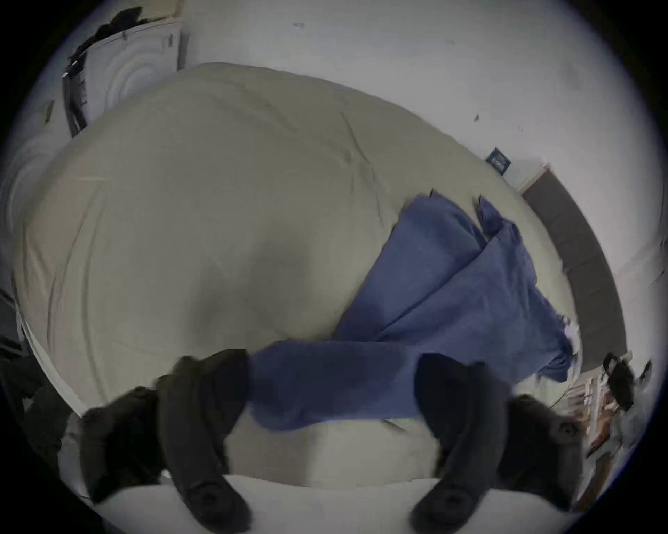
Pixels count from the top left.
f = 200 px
Is pixel 437,332 or pixel 206,333 the nearer one? Pixel 206,333.
In this picture, how far from the camera is pixel 470,163? 22.4 inches.
Kindly provide the distance between pixel 183,262 and pixel 437,332. 8.8 inches.
Check whether pixel 369,167 lies at a greater depth than pixel 188,306. Return a boolean. True
How far is pixel 188,306 located from pixel 369,167? 10.6 inches.
Depth of pixel 427,124 from the viewer? 25.7 inches.
what is distance between pixel 470,163 and pixel 427,124 10.4 inches.
what is distance of pixel 183,262 to the camera 4.9 inches.
